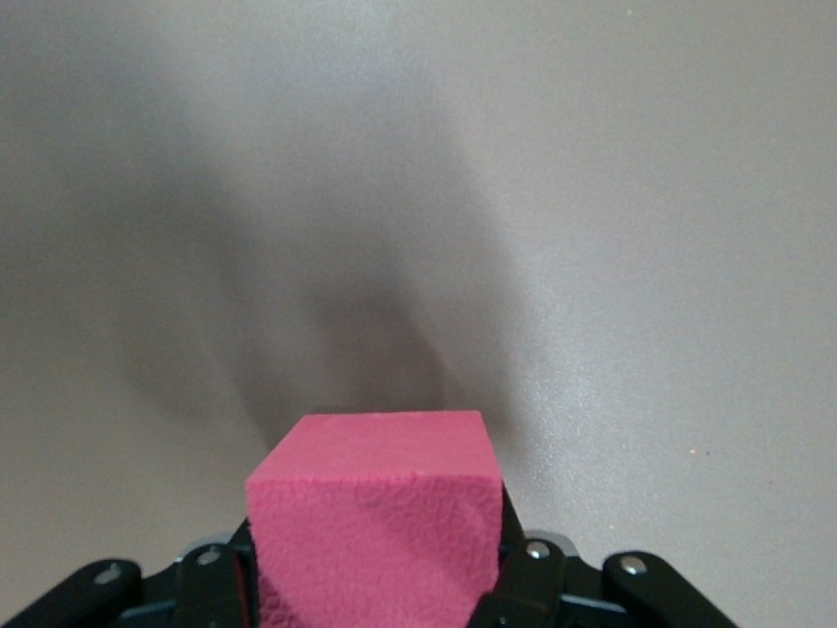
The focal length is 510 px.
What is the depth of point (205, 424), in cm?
19.7
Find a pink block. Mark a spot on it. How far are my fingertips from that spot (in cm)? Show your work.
Where the fingertips would meet: pixel (388, 500), depth ≈ 16.4 cm
Pink block: pixel (375, 509), depth ≈ 11.6 cm
Ahead = object depth − fingertip depth = 11.6 − 16.4 = -4.8 cm
Right of the fingertips ≈ 0.0 cm
Down from the fingertips ≈ -1.5 cm
Distance = √(ahead² + right² + down²) = √((-4.8)² + 0.0² + (-1.5)²) = 5.0 cm
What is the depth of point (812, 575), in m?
0.184
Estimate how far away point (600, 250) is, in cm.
18.8
